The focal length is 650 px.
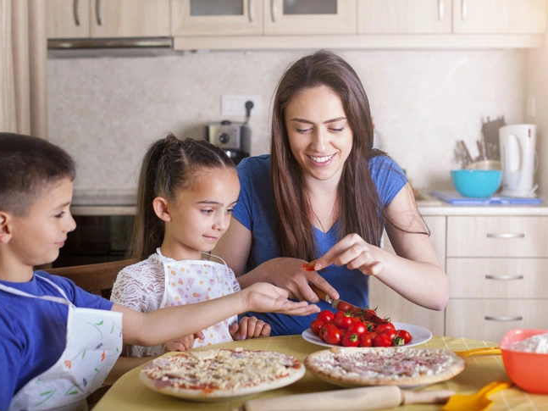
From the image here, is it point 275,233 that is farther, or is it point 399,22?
point 399,22

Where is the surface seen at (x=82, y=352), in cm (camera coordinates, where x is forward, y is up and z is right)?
(112, -25, -33)

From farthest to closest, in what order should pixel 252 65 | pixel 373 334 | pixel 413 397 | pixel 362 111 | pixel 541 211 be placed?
1. pixel 252 65
2. pixel 541 211
3. pixel 362 111
4. pixel 373 334
5. pixel 413 397

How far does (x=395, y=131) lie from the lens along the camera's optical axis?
343 cm

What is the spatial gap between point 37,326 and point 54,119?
2629 millimetres

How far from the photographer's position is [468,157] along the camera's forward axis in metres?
3.37

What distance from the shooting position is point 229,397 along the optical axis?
92cm

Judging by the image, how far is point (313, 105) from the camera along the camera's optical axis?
156cm

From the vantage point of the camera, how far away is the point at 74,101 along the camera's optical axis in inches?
137

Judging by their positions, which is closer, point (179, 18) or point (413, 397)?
point (413, 397)

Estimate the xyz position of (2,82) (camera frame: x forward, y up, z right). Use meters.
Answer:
(2.35, 0.45, -0.98)

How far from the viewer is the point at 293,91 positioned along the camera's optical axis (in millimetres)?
1599

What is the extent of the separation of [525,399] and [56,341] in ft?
2.44

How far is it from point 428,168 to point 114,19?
5.80 ft

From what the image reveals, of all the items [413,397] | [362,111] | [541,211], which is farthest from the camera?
[541,211]

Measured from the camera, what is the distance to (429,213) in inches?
113

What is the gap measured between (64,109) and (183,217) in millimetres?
2294

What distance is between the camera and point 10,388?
39.6 inches

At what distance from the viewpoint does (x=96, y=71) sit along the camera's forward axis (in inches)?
137

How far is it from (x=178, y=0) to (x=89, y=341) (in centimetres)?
233

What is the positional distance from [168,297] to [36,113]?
163 cm

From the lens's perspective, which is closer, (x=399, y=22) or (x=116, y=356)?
(x=116, y=356)

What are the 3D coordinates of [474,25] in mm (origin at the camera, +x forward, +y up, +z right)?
(3071, 852, 953)
